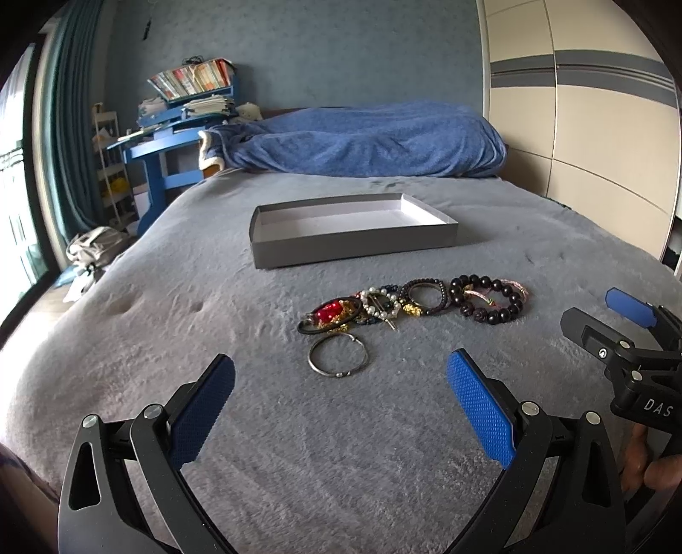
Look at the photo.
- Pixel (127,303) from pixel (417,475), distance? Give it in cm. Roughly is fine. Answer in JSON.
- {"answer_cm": 34}
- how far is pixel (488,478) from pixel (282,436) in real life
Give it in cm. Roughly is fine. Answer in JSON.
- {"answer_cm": 13}
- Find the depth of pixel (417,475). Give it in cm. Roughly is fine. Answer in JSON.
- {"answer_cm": 11}
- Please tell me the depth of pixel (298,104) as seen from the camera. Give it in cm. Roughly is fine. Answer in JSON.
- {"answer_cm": 152}
